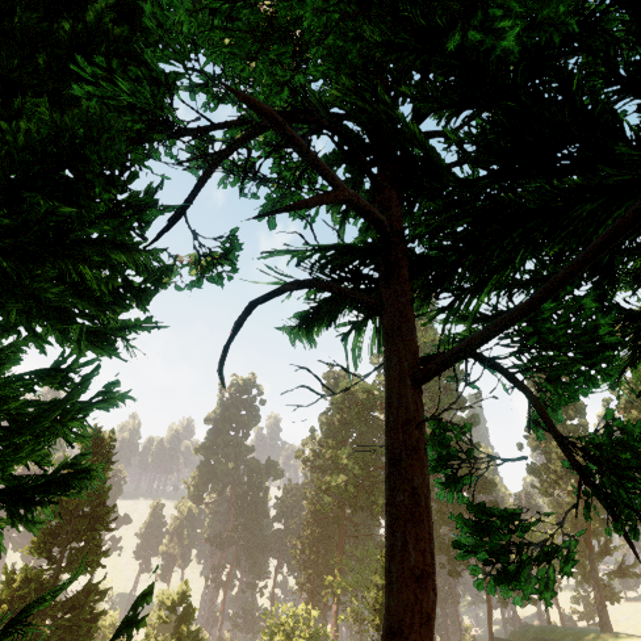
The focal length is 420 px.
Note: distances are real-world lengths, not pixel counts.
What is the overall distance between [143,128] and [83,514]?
30.4 metres

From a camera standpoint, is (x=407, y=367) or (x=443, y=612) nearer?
(x=407, y=367)

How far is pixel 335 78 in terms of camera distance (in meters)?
6.40

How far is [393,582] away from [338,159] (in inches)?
294

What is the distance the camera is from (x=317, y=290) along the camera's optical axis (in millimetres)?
7524

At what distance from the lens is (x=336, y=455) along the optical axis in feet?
189

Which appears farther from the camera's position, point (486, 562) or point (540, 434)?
point (540, 434)

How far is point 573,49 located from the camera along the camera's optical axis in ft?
16.0

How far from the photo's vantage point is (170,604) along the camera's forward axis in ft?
112

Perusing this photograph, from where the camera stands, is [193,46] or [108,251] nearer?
[108,251]

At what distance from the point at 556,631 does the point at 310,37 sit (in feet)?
201

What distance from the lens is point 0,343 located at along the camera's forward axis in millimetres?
6141

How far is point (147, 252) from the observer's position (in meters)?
4.34

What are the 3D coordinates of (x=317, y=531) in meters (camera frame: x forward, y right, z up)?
(60.68, -0.45, -31.12)

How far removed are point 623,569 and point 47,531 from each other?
219 ft

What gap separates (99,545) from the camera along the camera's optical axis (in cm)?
2703

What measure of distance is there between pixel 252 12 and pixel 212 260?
358 centimetres

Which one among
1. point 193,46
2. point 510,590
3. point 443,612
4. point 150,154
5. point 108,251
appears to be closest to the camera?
point 108,251

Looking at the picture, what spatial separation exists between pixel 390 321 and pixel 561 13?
3.88 m

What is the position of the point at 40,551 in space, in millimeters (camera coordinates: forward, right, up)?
(25477, -17280, -14274)

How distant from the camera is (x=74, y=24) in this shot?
5116 millimetres

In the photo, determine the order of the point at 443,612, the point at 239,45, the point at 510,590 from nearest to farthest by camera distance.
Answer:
the point at 239,45 < the point at 510,590 < the point at 443,612

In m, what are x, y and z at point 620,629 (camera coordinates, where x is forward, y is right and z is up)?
(68.26, 50.25, -51.89)
